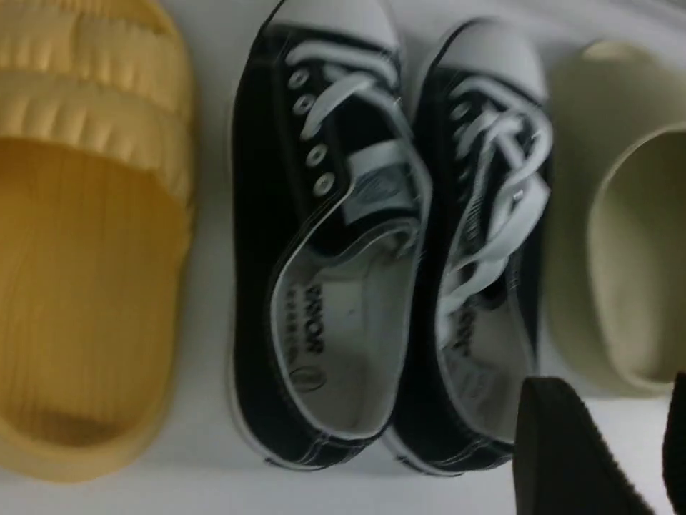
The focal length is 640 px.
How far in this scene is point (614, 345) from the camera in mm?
345

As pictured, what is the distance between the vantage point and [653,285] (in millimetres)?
388

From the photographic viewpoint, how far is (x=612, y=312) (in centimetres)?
36.7

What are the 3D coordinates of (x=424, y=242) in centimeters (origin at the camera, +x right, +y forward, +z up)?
(3.6, 28.3, 0.7)

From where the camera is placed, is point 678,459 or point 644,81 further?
point 644,81

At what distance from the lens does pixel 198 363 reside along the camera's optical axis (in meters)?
0.310

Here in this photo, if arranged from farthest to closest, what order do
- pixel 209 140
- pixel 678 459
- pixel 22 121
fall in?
1. pixel 209 140
2. pixel 22 121
3. pixel 678 459

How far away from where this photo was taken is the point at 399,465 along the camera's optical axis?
0.320 m

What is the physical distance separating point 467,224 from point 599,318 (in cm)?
11.5

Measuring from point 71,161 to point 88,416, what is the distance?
12.1 centimetres

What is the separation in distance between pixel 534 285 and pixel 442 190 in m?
0.083

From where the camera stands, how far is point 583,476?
0.085 meters

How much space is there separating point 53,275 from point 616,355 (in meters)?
0.283

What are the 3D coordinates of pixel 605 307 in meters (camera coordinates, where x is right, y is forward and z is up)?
(0.148, 0.358, -0.028)

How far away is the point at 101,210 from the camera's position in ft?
1.018

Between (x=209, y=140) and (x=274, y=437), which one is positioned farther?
(x=209, y=140)

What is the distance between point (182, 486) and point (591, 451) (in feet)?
0.779

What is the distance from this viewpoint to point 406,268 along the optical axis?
11.04 inches

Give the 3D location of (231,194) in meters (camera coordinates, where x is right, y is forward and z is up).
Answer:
(-0.059, 0.345, 0.033)

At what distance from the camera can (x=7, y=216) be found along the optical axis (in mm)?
295

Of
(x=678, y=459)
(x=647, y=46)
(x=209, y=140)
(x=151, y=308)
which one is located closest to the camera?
(x=678, y=459)

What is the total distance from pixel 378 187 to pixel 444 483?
0.157 metres

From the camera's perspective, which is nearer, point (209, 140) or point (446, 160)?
point (446, 160)
